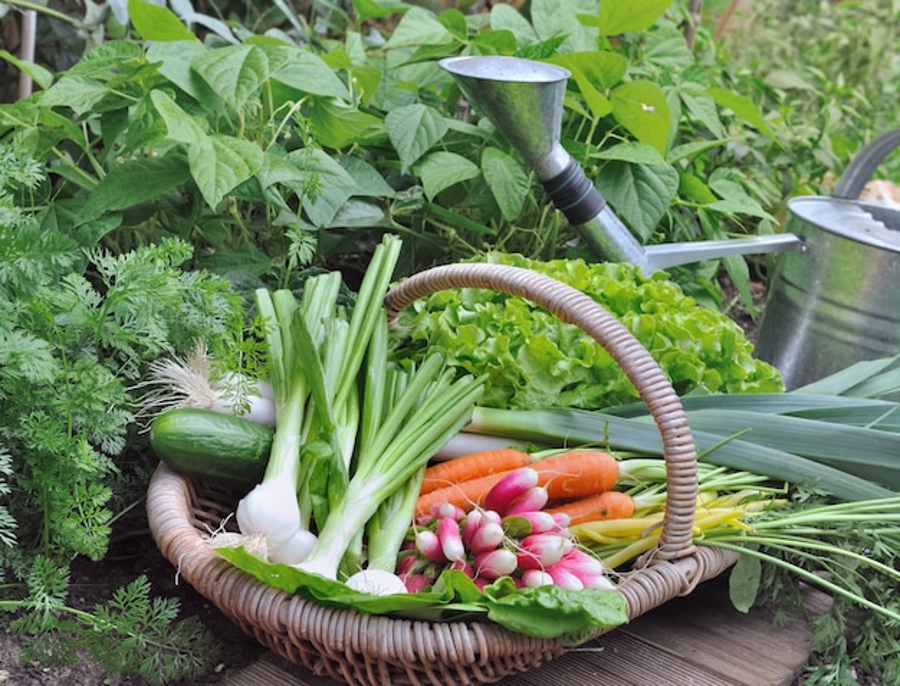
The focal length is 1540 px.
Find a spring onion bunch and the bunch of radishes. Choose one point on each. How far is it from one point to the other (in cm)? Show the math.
Spring onion bunch: pixel (347, 426), depth ≈ 110.3 cm
Bunch of radishes: pixel (501, 542), depth ≈ 102.5 cm
Gap across the image ≈ 13.0 cm
Depth gap = 110.3 - 102.5 = 7.8 cm
Total distance = √(gap across the image² + depth gap²) = √(13.0² + 7.8²) = 15.2 cm
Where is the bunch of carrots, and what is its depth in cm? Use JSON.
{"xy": [557, 515], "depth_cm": 106.0}
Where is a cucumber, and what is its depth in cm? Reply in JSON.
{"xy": [212, 446], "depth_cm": 105.4}
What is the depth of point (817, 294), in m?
1.438
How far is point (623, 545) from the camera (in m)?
1.089
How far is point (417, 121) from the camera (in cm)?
138.7
